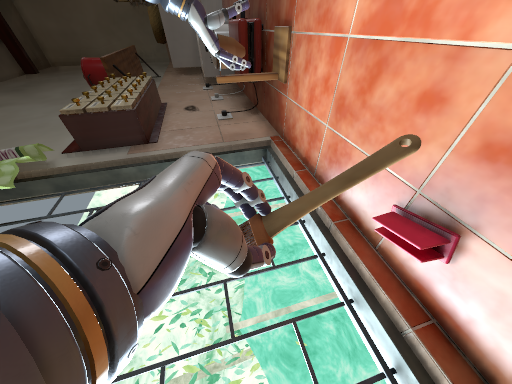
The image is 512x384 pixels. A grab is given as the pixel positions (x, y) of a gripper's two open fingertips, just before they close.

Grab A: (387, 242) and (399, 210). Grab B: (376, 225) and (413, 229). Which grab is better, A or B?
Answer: A

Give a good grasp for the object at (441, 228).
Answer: [[389, 244], [390, 205]]

